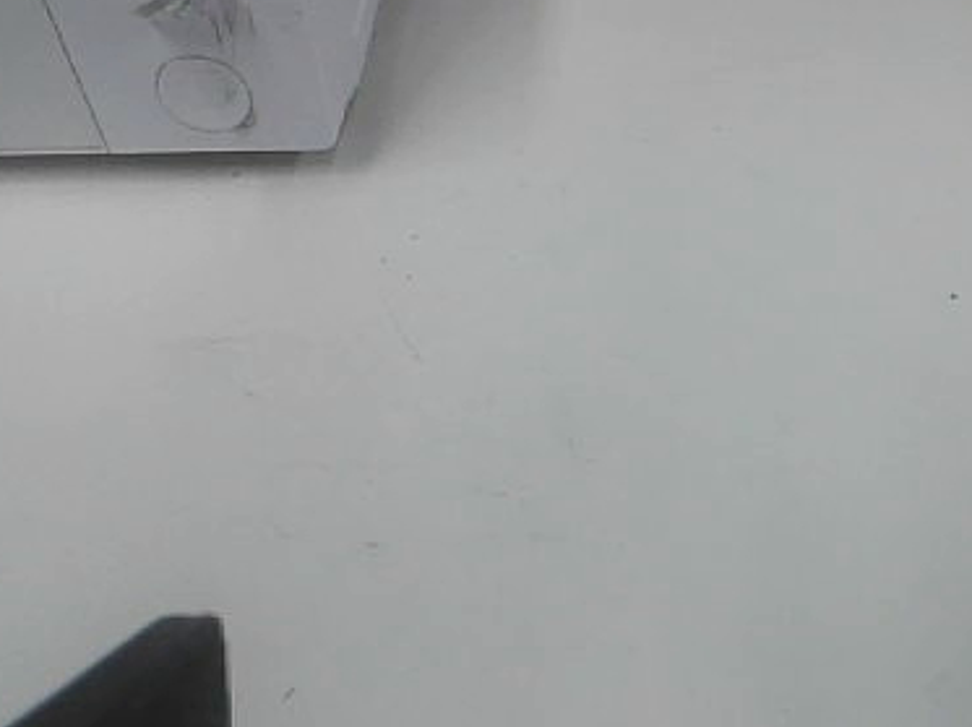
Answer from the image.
| the round button located at (201, 92) est. width | 36 millimeters |
| depth at the round button located at (201, 92) | 501 millimeters |
